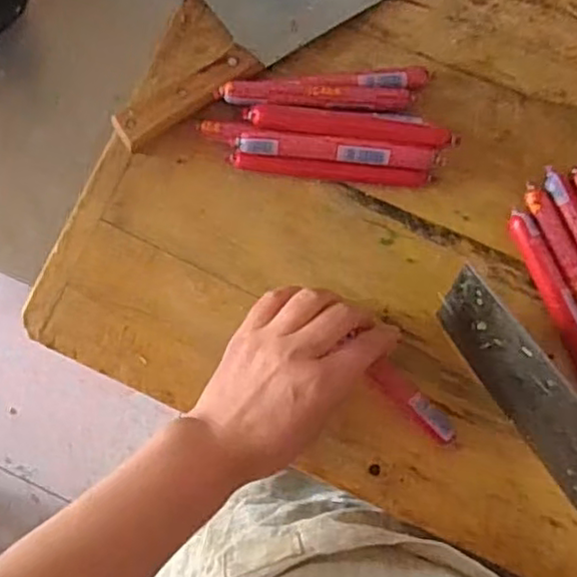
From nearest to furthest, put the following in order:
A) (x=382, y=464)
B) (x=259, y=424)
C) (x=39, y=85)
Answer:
(x=259, y=424), (x=382, y=464), (x=39, y=85)

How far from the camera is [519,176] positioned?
48.2 centimetres

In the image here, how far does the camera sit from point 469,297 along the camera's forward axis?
401mm

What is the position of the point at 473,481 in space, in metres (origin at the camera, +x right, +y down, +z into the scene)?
(0.121, 0.126, 0.447)

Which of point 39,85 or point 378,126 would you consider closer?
point 378,126

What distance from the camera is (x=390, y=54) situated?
0.496 metres

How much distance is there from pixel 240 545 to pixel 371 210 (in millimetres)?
246

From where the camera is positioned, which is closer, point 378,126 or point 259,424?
point 259,424

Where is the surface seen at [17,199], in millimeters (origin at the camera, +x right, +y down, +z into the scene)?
(-223, -73, 527)

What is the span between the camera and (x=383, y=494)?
1.450 feet

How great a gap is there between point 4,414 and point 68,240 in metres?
0.987

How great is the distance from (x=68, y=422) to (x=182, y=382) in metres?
0.984

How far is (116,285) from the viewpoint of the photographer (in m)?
0.458

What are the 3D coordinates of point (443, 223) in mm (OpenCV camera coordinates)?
(110, -47, 477)

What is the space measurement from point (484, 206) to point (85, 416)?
1.079 m

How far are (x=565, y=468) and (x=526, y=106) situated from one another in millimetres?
257

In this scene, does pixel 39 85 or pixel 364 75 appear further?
pixel 39 85

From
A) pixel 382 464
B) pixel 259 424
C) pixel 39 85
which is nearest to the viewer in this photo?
pixel 259 424

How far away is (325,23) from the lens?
0.491m

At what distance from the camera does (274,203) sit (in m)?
0.477

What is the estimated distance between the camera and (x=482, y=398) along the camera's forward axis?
45.0 cm

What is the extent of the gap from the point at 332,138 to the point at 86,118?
8.43 inches

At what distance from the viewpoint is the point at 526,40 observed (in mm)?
498
